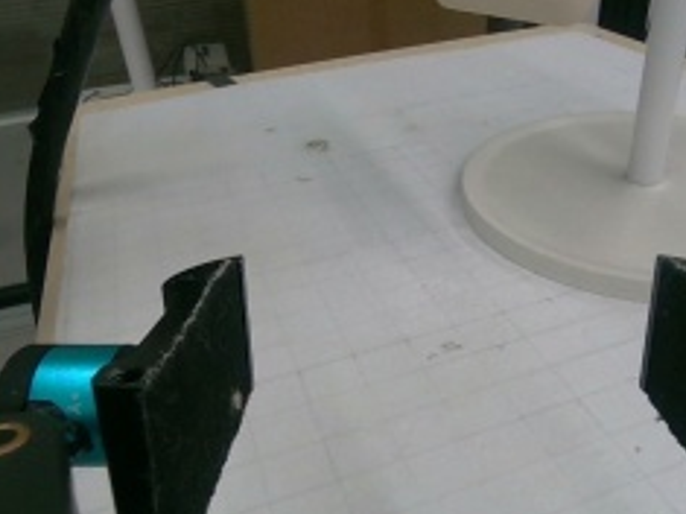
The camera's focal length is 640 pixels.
In this picture, how far from the camera is the point at (103, 357)? Answer in centimeters. Leave out the unit. 8.2
what depth is the point at (483, 191) at
Answer in centimeters. Leave out the unit. 35.8
I need the actual distance from the point at (614, 445) to the point at (13, 275), not the on-screen one. Answer in centimeters. Leave out the unit. 171.1
is the point at (13, 275) more distant from the lens than the point at (675, 381) yep
Depth-wise, how much farther is the point at (267, 91) than the point at (614, 445)? Answer in centimeters. Leave out the unit. 37.0
